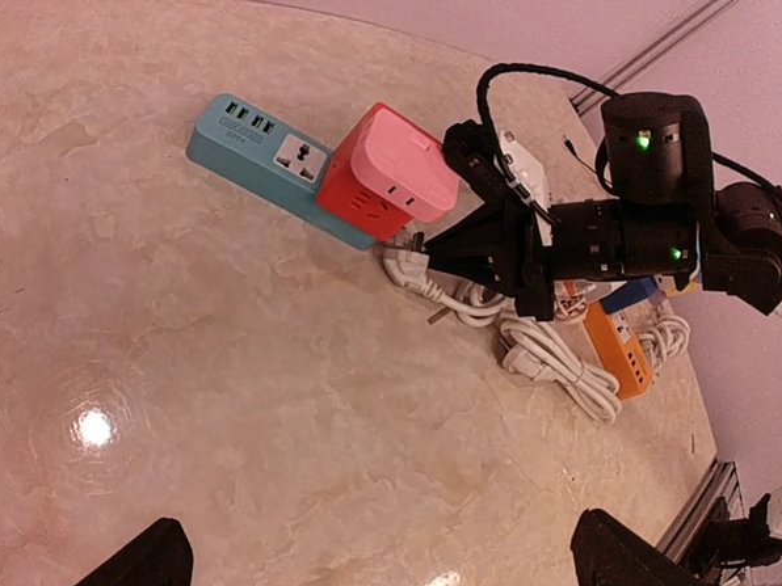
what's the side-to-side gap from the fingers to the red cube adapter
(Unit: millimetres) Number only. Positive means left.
-8

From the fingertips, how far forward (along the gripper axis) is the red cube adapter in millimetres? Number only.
193

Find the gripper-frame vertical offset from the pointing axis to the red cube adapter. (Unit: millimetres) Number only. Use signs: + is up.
47

